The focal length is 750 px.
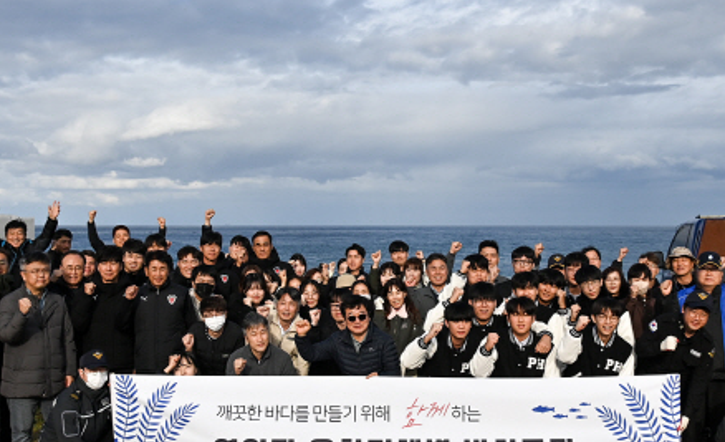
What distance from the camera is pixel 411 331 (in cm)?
690

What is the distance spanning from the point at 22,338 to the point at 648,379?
5037 millimetres

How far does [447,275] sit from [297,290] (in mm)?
1541

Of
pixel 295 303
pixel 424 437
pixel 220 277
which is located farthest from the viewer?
pixel 220 277

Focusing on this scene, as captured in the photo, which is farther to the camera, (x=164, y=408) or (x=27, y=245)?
(x=27, y=245)

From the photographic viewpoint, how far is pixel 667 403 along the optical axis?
5592mm

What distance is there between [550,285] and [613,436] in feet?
5.02

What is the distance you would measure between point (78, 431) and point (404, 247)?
4580mm

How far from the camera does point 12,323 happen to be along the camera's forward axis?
6.20 metres

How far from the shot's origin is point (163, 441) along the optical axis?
19.4ft

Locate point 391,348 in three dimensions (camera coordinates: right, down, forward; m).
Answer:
(0.24, 1.03, 6.00)

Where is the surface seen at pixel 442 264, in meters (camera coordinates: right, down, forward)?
(0.81, 0.44, 7.45)

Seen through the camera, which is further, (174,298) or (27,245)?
(27,245)

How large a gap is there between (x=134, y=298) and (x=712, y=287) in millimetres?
5185

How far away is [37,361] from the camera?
632 centimetres

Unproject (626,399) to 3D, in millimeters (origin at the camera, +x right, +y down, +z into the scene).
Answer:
(2044, 1386, 5599)

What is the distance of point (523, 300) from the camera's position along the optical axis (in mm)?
5753

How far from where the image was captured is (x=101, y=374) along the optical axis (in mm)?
6040

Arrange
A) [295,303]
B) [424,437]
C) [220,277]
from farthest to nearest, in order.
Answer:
[220,277] → [295,303] → [424,437]

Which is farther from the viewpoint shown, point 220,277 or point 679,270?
point 220,277

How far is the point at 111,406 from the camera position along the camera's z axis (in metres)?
6.05

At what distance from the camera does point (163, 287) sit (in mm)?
7024

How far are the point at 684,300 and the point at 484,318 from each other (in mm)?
1943
